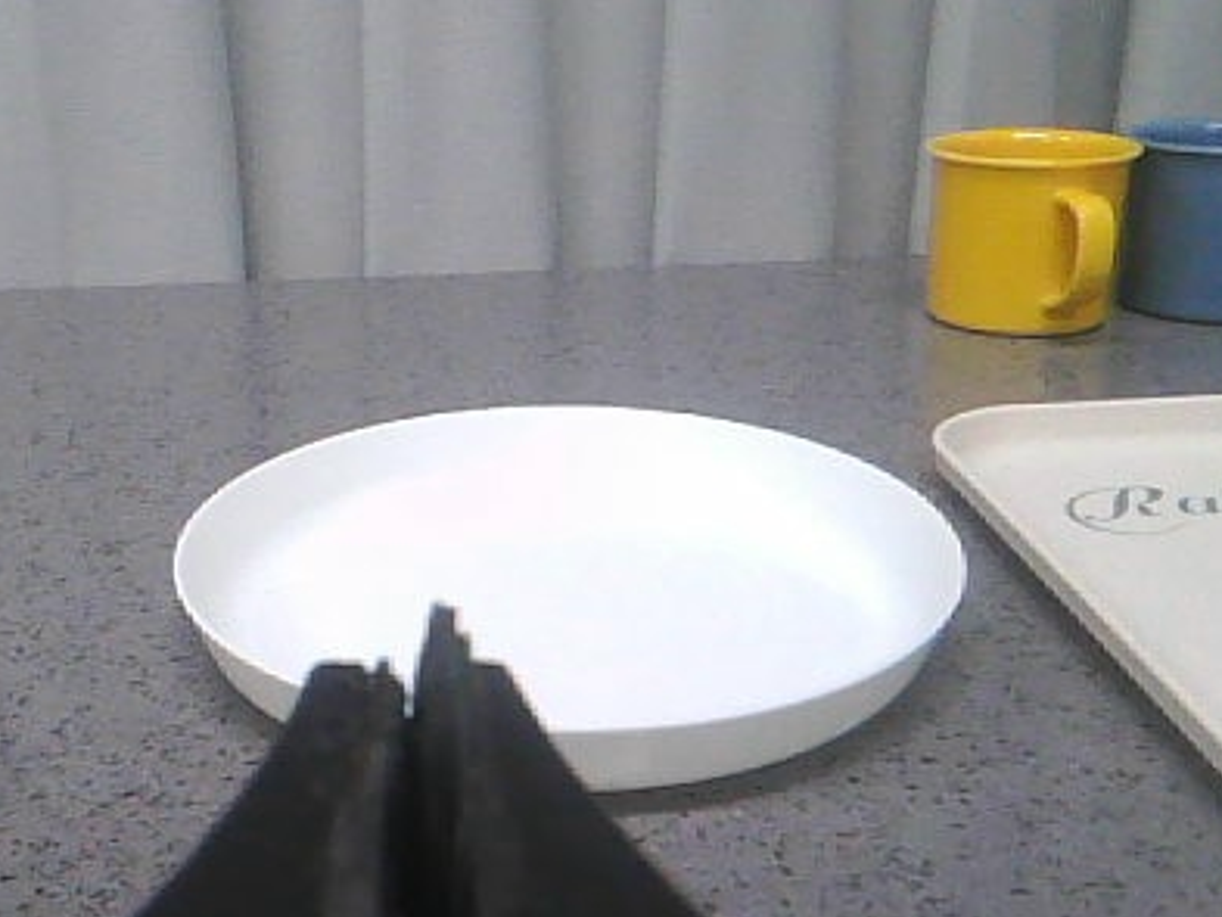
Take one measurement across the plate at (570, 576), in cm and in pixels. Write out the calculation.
Actual size ≈ 17.2 cm
Opposite edges: (178, 599), (962, 599)
Apparent size = 962 − 178 = 784 px
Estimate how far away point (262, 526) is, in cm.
40.4
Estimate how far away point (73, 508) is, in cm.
45.7
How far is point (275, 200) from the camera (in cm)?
72.1
